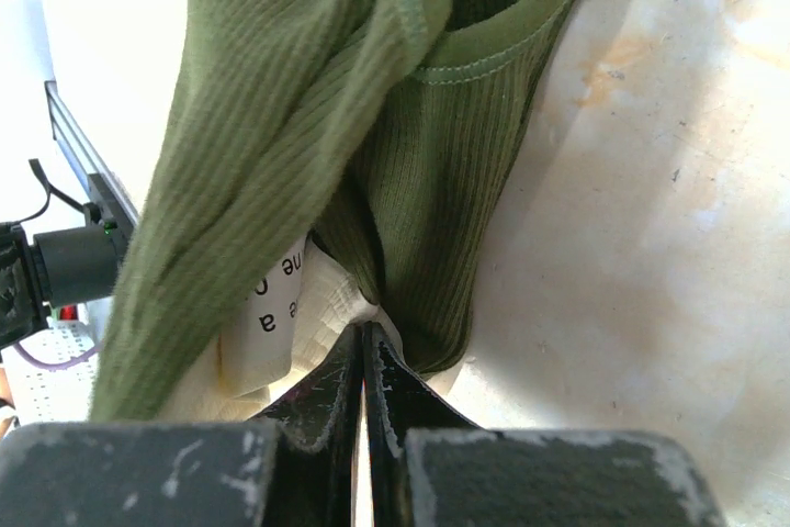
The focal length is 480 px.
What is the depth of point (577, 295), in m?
0.105
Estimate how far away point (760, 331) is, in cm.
8.0
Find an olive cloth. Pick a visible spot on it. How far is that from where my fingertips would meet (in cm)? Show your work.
Where the fingertips would meet: at (364, 332), depth ~ 14.9 cm
Olive cloth: at (348, 121), depth ~ 9.0 cm
Ahead = object depth - fingertip depth = 9.0 - 14.9 = -5.9 cm
Right of the fingertips ~ -0.1 cm
Down from the fingertips ~ -4.8 cm
Straight-line distance = sqrt(ahead**2 + right**2 + down**2) = sqrt((-5.9)**2 + (-0.1)**2 + (-4.8)**2) = 7.6 cm
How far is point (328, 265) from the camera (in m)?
0.132
